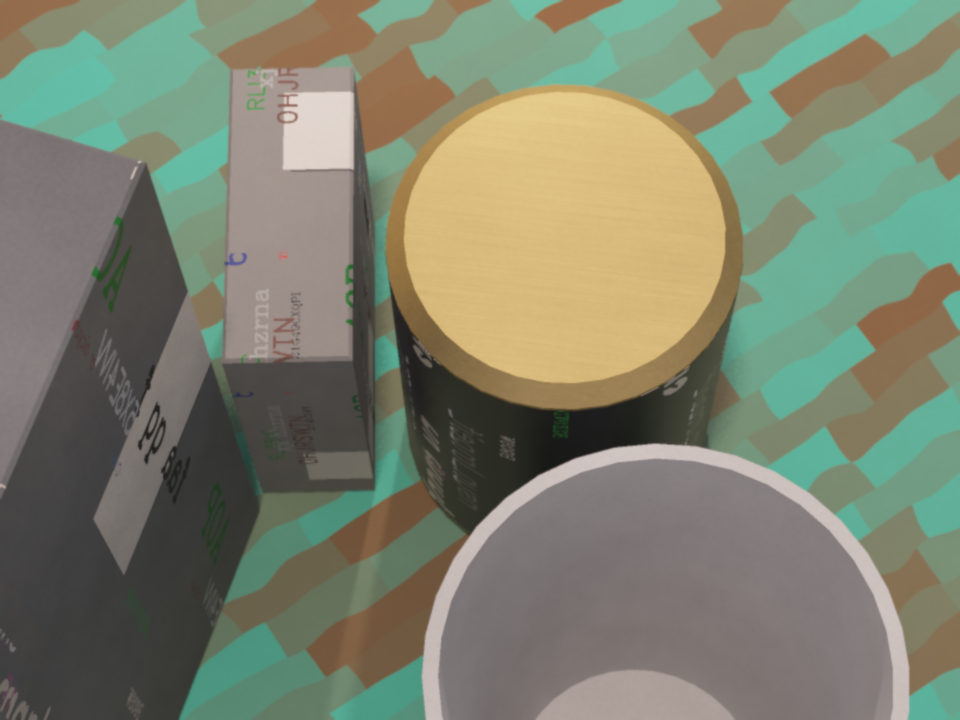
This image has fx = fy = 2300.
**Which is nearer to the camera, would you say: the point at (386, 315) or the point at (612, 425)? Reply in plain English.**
Between the point at (386, 315) and the point at (612, 425), the one that comes first in depth is the point at (612, 425).

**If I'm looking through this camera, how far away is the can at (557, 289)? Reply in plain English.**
Measured from the camera, the can at (557, 289) is 18.4 inches away.

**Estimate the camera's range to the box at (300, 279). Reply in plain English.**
The depth of the box at (300, 279) is 19.5 inches.

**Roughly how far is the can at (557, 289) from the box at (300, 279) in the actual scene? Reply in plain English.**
Straight-line distance, the can at (557, 289) to the box at (300, 279): 2.4 inches.

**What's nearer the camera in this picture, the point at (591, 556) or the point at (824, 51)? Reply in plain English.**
Between the point at (591, 556) and the point at (824, 51), the lens is nearest to the point at (591, 556).

